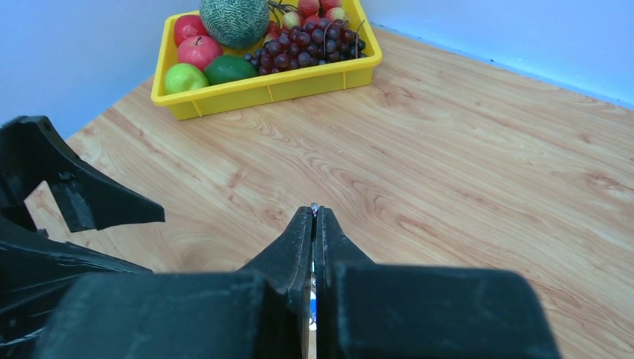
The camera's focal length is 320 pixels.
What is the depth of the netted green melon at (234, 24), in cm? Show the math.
True span: about 10.9 cm
Edges: (203, 24), (267, 24)
Apparent span = 267 - 203 = 64 px
Distance from the camera = focal length * true span / apparent span = 320 * 10.9 / 64 = 54.5 cm
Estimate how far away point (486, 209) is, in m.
0.410
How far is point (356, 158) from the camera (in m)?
0.474
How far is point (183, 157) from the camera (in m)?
0.510
